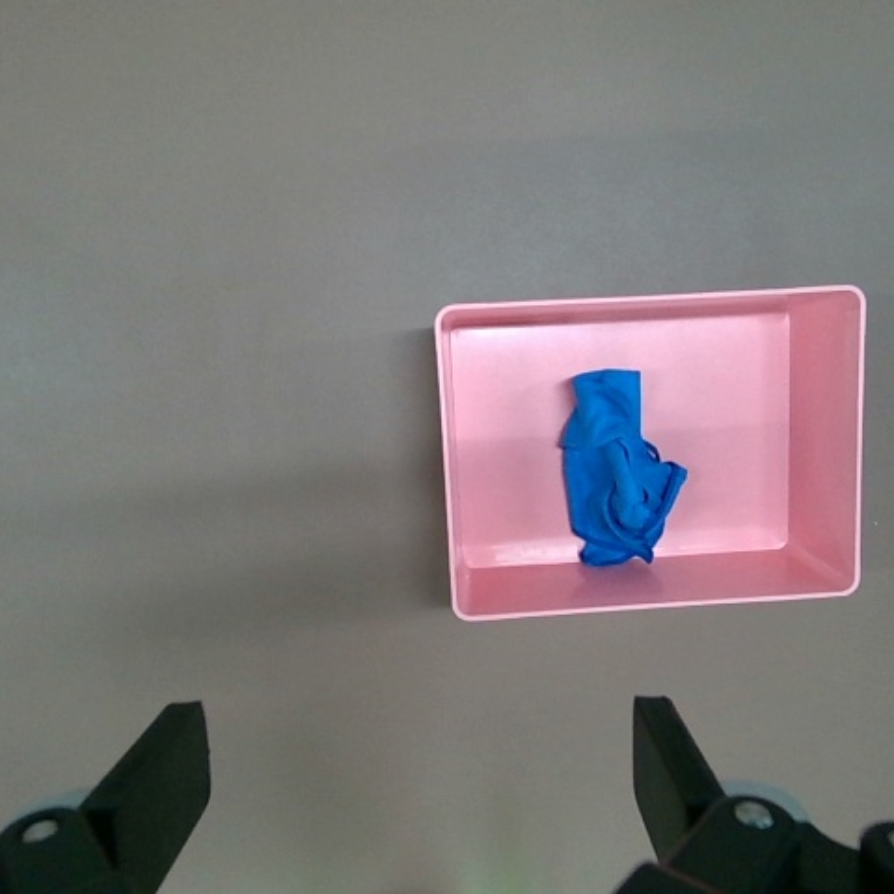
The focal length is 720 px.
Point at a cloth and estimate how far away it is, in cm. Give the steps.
Location: (617, 466)
Endpoints: (615, 369), (633, 558)
Apparent span = sqrt((633 - 615)^2 + (558 - 369)^2) = 190 px
Actual span: about 16.3 cm
Distance from the camera = focal length * actual span / apparent span = 720 * 16.3 / 190 = 61.8 cm
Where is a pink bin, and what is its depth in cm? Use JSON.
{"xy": [649, 591], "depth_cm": 57.8}
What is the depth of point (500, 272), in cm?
60.7
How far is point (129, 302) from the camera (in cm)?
60.4
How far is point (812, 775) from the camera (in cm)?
68.1
